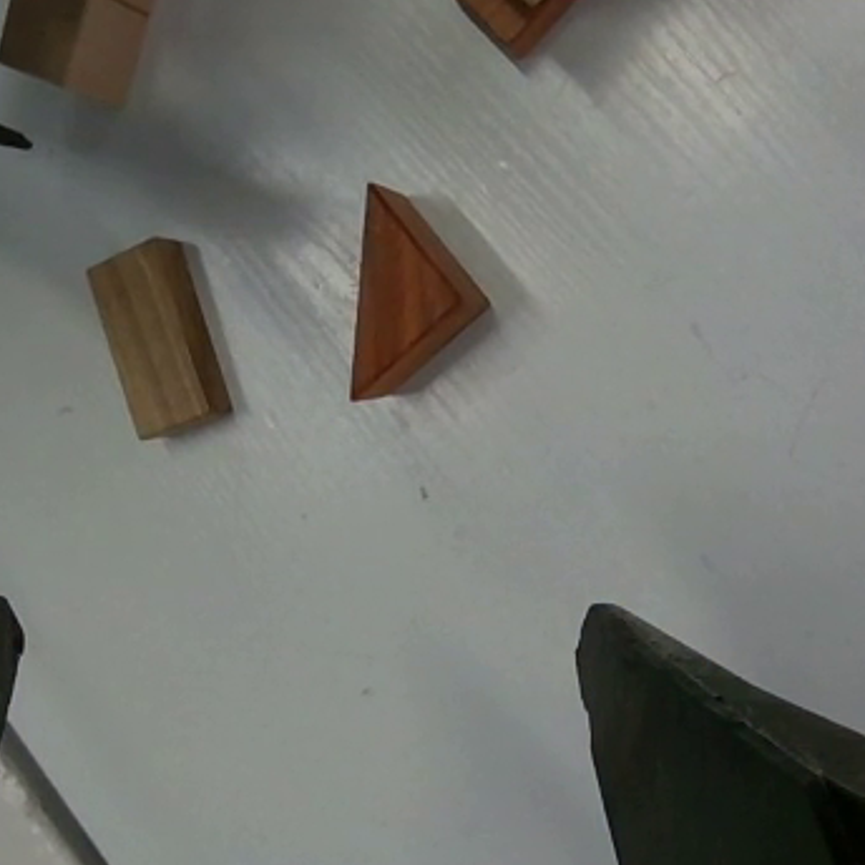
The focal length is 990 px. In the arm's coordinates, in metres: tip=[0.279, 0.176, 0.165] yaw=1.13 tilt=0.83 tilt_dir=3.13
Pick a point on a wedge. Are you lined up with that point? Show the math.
Wedge: at (411, 292)
Spot straight below the gripper: (539, 494)
Offset right in the picture ≈ -0.029 m
Offset up in the picture ≈ 0.057 m
Picture right, in the arm's axes = (cos(yaw), sin(yaw)) = (cos(1.13), sin(1.13)) = (0.427, 0.904)
Picture up, in the arm's axes = (-sin(yaw), cos(yaw)) = (-0.904, 0.427)
Move = offset right × picture right + offset up × picture up = -0.029 × (0.427, 0.904) + 0.057 × (-0.904, 0.427) = (-0.064, -0.002) m
New position = tip + move = (0.279, 0.176) + (-0.064, -0.002) = (0.215, 0.174) m
Length of the move = √((-0.064)² + (-0.002)²) = 0.064 m
Lined up (within 0.02 m)? 0.064 ≥ 0.02, so no
